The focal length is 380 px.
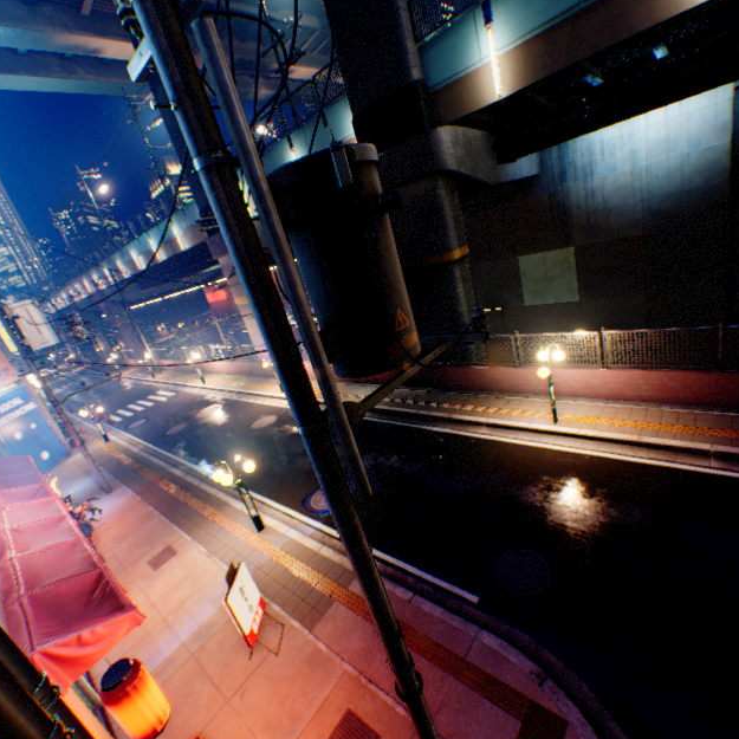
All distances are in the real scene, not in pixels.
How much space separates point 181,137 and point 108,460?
1851 centimetres

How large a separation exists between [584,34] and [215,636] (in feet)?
56.4

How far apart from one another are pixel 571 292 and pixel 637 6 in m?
13.7

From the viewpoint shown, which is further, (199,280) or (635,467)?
(199,280)

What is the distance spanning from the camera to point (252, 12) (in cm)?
2938

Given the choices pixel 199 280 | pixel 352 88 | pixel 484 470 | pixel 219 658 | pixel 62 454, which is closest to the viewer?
pixel 219 658

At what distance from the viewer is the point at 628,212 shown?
1826cm

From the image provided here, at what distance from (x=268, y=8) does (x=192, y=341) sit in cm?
4047

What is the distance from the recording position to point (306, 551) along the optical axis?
30.3 feet

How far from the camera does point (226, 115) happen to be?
7.04 ft

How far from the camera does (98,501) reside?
1481cm

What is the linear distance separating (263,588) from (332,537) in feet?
6.51

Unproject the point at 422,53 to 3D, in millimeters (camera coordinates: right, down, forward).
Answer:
(1797, -10687, 12841)

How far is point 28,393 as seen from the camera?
19.6 m

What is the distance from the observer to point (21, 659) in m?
2.51

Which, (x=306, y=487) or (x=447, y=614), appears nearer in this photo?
(x=447, y=614)

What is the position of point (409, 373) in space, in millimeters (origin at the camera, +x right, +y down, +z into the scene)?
(389, 35, 3674)

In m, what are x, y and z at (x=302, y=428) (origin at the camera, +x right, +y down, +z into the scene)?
(-0.49, 0.43, 2.75)

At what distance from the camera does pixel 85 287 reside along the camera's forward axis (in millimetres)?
50298

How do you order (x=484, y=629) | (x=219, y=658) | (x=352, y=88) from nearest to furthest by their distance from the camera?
(x=484, y=629)
(x=219, y=658)
(x=352, y=88)

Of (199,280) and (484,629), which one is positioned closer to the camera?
(484,629)

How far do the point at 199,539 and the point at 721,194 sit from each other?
2386 centimetres

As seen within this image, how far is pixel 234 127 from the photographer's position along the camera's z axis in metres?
2.16
